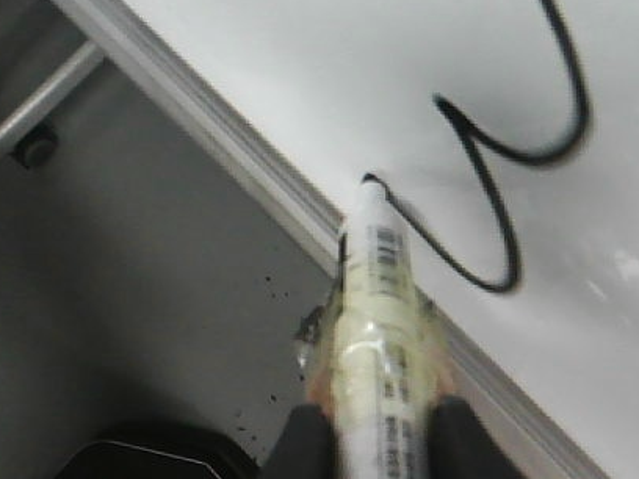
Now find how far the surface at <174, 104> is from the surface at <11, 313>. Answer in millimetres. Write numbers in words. one thousand forty-seven millimetres
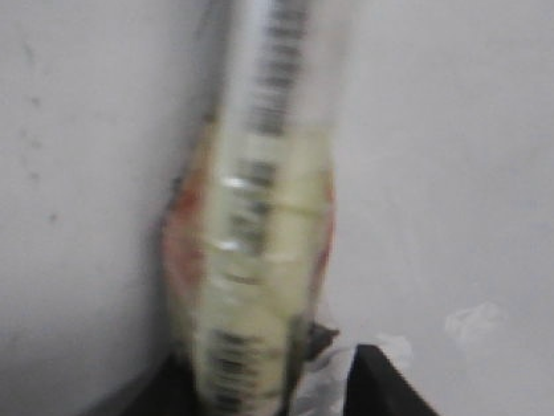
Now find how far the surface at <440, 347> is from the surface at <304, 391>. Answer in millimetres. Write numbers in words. twenty-nine millimetres
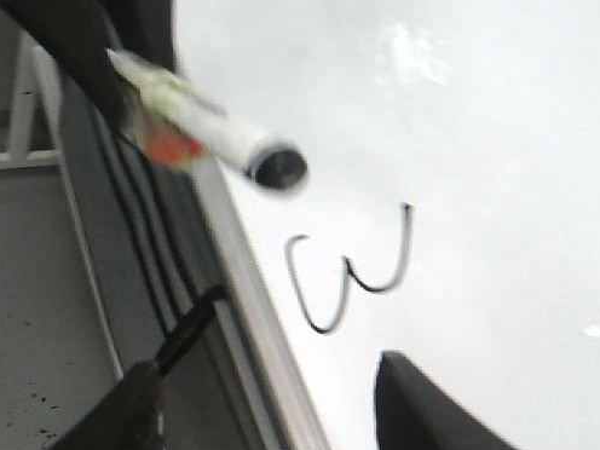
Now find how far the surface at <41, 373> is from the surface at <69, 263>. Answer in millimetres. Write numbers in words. two hundred thirty millimetres
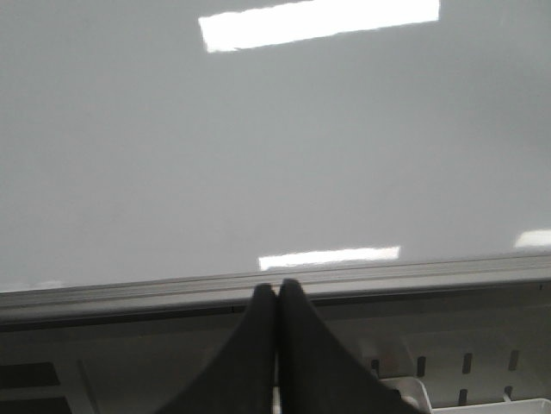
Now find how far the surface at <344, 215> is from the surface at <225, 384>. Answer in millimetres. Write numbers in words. two hundred thirty-four millimetres
